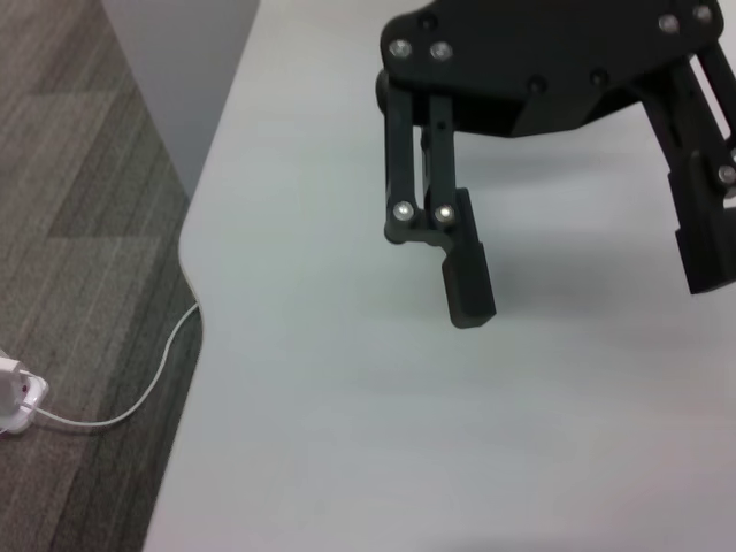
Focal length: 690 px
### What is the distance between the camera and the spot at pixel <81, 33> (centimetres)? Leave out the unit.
198.2

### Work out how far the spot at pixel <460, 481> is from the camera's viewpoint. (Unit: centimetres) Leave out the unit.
22.5

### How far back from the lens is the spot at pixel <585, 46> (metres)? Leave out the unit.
0.183

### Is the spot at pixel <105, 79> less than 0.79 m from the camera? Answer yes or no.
no

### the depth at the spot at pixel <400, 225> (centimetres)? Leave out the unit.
17.6

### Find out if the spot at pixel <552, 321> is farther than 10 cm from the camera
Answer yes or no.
yes

